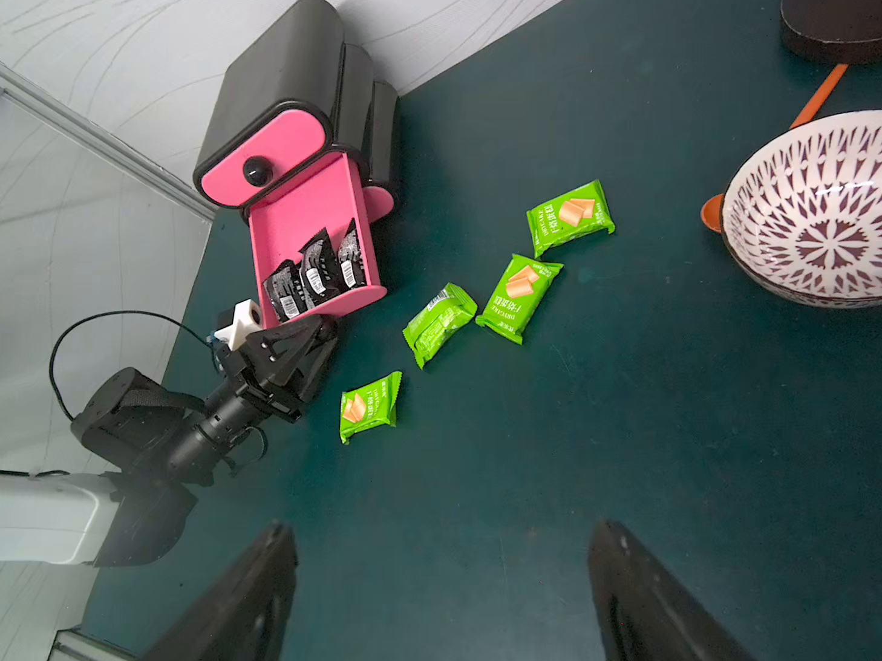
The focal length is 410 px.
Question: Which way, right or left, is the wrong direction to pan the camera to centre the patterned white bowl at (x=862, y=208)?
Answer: Left.

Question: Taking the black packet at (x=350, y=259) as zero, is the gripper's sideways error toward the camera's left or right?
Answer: Right.

